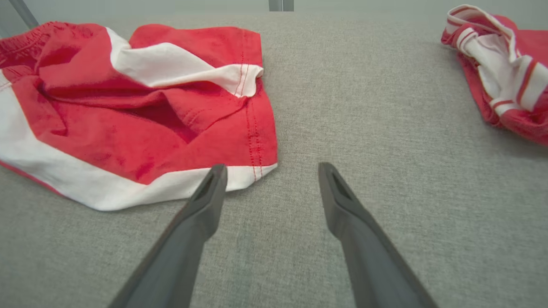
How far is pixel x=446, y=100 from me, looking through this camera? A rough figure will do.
Around 8 in.
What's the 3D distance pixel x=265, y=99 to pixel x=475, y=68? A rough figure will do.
Around 8 in.
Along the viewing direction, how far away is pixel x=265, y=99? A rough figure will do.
Around 7 in.
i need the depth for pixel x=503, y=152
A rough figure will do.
Around 6 in.
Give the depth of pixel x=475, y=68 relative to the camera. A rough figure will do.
Around 8 in.
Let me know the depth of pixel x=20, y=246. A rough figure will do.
Around 6 in.
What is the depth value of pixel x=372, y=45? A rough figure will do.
Around 10 in.
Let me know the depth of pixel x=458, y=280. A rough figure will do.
Around 5 in.
